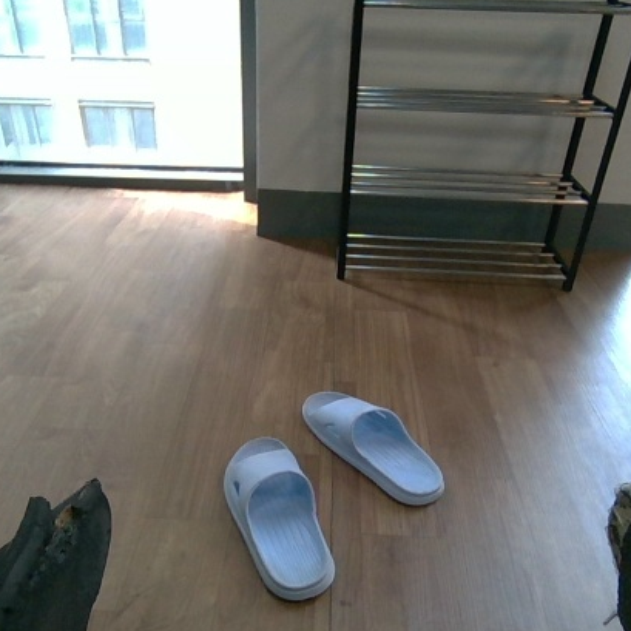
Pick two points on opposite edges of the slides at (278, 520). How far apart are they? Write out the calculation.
Actual span ≈ 9.2 cm
Opposite edges: (243, 537), (315, 504)
Apparent span = √((315 - 243)² + (537 - 504)²) = 79 px
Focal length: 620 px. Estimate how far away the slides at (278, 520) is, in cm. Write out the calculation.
Depth = focal length · actual span / apparent span = 620 · 9.2 / 79 = 72.2 cm
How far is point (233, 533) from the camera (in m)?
0.740
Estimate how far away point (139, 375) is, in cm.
101.2
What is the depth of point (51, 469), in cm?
82.1
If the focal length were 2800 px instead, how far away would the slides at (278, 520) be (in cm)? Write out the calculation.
Depth = focal length · actual span / apparent span = 2800 · 9.2 / 79 = 326.1 cm
